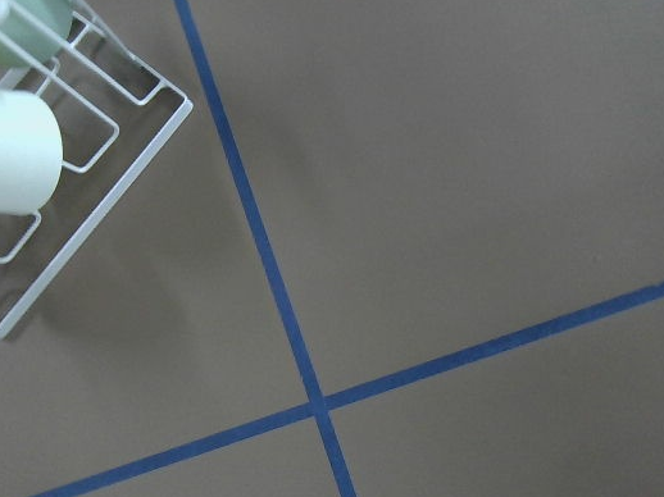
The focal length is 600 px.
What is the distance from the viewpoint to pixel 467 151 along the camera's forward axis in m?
0.398

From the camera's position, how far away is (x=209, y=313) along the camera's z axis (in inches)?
15.39

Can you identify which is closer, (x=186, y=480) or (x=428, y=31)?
(x=186, y=480)

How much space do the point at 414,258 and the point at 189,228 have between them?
0.496 feet

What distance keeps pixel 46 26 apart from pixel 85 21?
0.545 ft

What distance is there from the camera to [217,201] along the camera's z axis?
40.1 cm

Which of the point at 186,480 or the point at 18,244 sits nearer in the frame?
the point at 186,480

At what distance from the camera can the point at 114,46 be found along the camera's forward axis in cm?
41.5

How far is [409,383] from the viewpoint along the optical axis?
0.379 meters

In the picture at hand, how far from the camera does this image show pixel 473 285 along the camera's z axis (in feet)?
1.264

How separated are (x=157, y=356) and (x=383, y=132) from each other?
21.2 cm

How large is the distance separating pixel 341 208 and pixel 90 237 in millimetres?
171

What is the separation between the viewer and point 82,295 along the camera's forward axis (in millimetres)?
397

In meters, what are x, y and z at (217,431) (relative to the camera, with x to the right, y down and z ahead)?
(-0.074, 0.118, 0.380)

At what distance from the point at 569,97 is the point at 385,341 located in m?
0.202

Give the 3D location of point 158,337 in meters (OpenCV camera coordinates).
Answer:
(-0.115, 0.059, 0.390)

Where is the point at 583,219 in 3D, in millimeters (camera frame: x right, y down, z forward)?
(162, -18, 388)

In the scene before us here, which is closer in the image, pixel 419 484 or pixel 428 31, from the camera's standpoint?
pixel 419 484

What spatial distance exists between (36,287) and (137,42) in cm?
18.1

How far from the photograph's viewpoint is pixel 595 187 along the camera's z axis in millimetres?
390

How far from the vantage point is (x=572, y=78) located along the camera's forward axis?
15.79 inches
